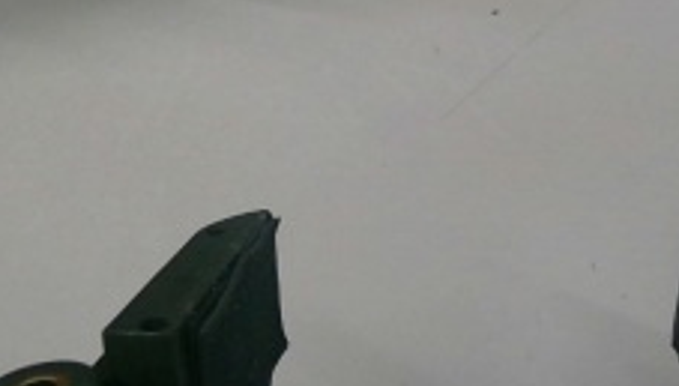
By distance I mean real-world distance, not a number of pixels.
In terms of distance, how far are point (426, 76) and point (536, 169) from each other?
7.4 centimetres

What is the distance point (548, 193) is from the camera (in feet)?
0.60

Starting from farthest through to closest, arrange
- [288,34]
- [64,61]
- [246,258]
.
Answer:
[64,61]
[288,34]
[246,258]

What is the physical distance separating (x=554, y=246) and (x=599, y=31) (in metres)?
0.12

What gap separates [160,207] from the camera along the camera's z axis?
0.22 meters

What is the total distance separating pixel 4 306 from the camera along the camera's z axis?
0.20 metres

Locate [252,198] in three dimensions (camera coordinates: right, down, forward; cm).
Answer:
(-2.7, 0.2, 21.4)

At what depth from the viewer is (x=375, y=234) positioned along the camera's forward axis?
187mm

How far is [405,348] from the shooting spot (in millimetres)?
153

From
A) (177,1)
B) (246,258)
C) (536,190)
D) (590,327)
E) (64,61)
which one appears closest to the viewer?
(246,258)

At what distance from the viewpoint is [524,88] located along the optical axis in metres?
0.23

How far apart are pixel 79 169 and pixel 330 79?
0.324ft

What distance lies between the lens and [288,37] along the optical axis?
0.30m

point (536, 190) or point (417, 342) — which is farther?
point (536, 190)

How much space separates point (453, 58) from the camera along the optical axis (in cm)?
25.7

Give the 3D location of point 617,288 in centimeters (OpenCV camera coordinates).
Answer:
(6.8, 2.3, 15.1)

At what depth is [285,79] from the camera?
0.27 meters

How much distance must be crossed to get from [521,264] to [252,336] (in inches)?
3.81

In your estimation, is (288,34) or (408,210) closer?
(408,210)

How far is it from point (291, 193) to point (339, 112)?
1.81 inches

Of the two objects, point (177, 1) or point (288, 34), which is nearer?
point (288, 34)

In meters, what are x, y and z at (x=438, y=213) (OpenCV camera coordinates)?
(0.029, 0.006, 0.187)
